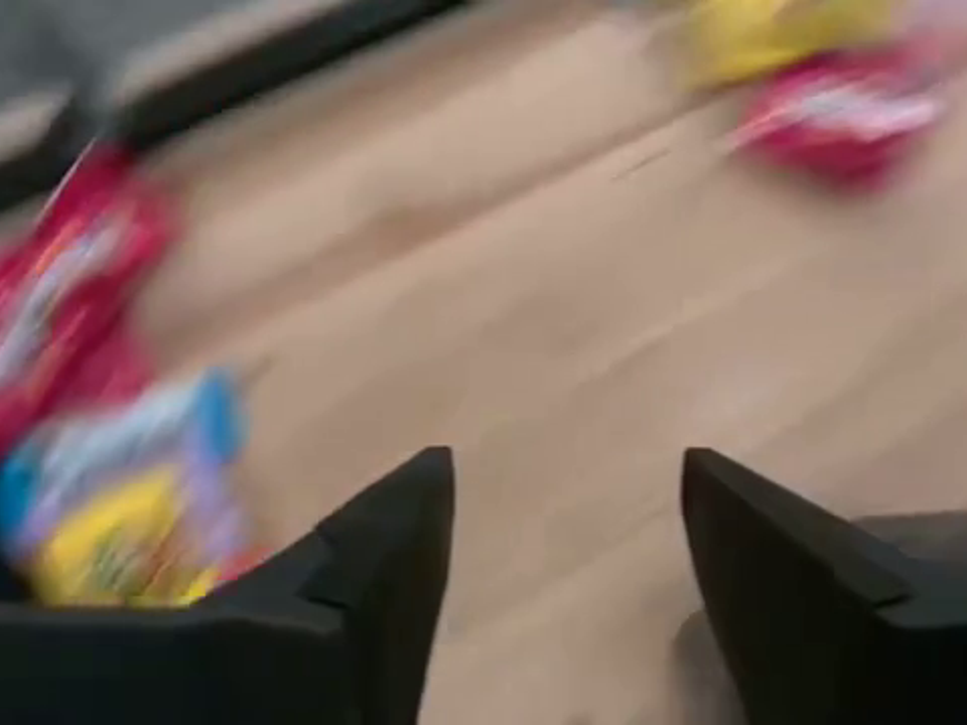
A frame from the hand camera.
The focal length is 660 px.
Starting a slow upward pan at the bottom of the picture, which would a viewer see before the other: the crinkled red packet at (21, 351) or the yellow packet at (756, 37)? The crinkled red packet.
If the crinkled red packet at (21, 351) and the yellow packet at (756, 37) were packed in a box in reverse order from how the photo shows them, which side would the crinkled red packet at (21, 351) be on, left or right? Right.
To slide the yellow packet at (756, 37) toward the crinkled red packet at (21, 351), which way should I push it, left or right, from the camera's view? Left.
